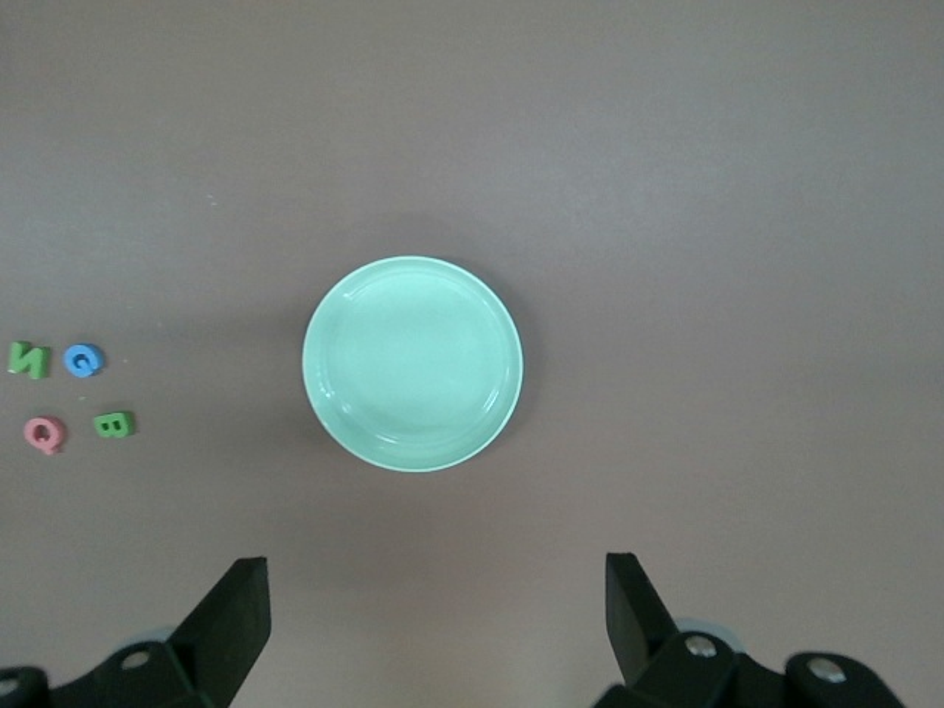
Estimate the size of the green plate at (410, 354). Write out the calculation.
True span ≈ 19.8 cm
Opposite edges: (303, 364), (522, 364)
Span in the image = 522 − 303 = 219 px
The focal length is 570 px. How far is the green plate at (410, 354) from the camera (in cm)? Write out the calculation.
Distance from the camera = focal length × true span ÷ span in the image = 570 × 19.8 ÷ 219 = 51.5 cm
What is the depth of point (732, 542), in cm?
56.1
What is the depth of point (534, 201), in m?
0.507
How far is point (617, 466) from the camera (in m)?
0.551
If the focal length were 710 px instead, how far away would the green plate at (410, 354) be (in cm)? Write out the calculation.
Distance from the camera = focal length × true span ÷ span in the image = 710 × 19.8 ÷ 219 = 64.2 cm
